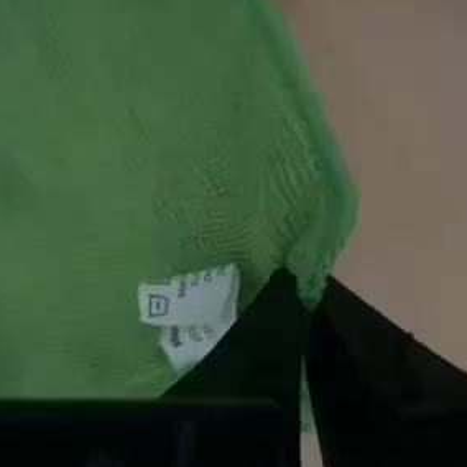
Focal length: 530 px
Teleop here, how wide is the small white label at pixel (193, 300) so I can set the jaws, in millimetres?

around 12 millimetres

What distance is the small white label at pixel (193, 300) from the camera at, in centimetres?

around 12.2 centimetres

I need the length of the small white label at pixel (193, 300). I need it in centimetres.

around 2.4 centimetres

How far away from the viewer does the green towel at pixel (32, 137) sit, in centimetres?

around 13.0 centimetres

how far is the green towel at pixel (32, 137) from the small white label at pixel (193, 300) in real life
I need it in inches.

around 2.2 inches

